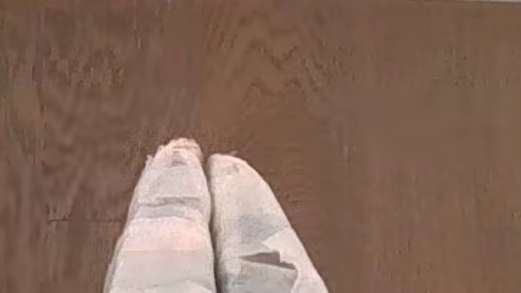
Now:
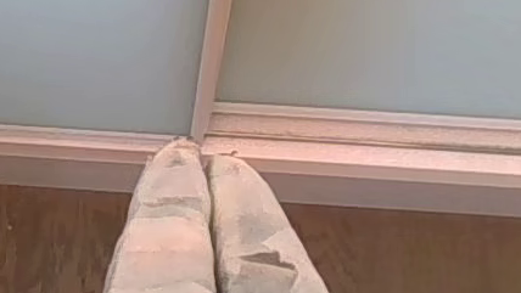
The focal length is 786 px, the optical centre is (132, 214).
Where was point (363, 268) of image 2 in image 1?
[334, 62]
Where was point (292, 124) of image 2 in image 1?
out of view
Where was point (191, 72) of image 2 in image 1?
out of view
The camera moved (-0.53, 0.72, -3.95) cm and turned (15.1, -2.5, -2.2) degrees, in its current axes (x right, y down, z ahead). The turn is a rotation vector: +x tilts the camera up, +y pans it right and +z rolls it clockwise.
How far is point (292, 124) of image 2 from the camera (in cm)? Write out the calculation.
Match in image 1: out of view, so can't triangulate
Depth ≈ 71.0 cm
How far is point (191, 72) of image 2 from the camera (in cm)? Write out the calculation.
Match in image 1: out of view, so can't triangulate
Depth ≈ 65.5 cm
